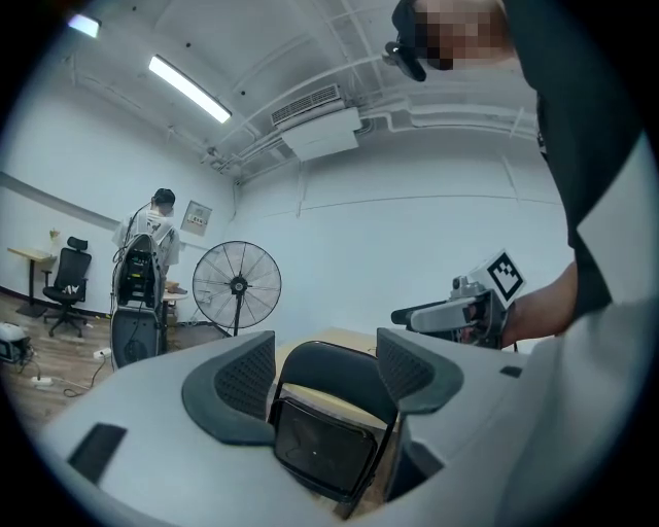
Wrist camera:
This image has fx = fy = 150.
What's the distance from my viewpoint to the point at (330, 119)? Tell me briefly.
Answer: The z-distance from the camera to the point at (330, 119) is 1.41 meters.
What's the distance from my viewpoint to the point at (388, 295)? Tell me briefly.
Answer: The z-distance from the camera to the point at (388, 295) is 1.44 meters.
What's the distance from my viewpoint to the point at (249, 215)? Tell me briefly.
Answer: The z-distance from the camera to the point at (249, 215) is 2.71 meters.
